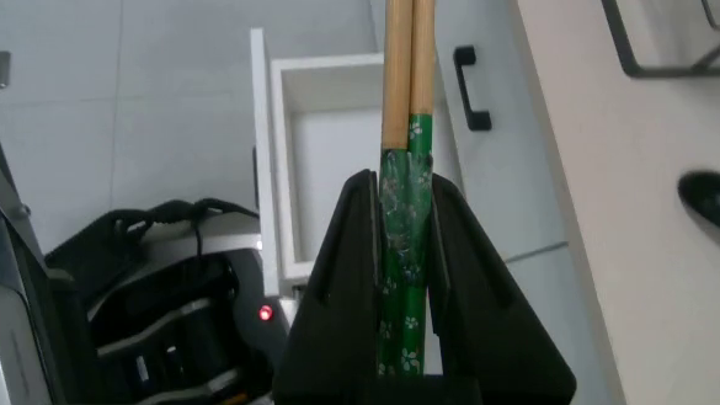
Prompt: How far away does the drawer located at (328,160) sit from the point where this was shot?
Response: Roughly 68.6 cm.

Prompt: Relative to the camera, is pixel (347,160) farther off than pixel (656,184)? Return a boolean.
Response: true

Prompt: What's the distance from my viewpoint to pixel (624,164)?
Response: I'd say 28.7 cm.

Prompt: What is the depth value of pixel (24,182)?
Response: 107.0 cm or so.

